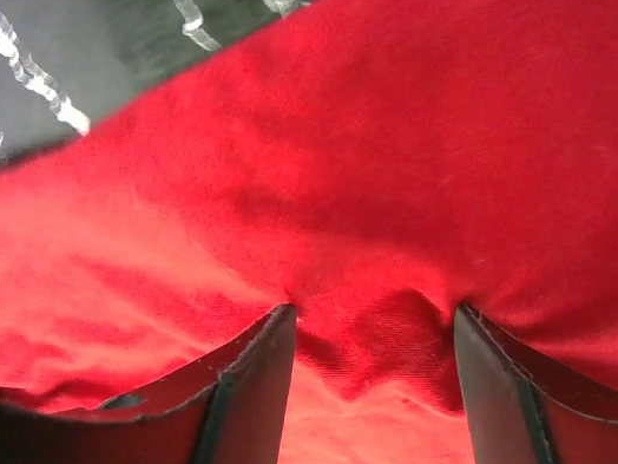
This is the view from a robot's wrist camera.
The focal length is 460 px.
Q: Which way should the end effector shift to line up with the red cloth at [468, 144], left or right? If something is missing from the image, reply n/a.
A: right
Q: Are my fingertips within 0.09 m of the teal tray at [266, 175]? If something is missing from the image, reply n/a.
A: n/a
